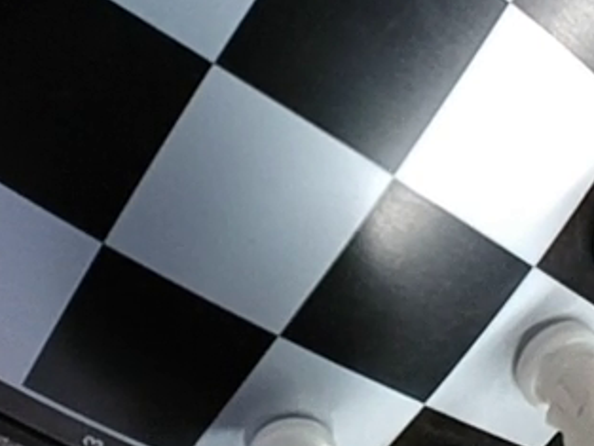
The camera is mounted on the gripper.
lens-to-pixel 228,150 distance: 9.2 centimeters
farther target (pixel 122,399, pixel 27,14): pixel 122,399
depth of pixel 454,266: 10.4 centimeters
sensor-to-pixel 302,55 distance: 8.8 centimeters
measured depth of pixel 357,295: 10.4 centimeters
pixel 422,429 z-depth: 11.7 centimeters
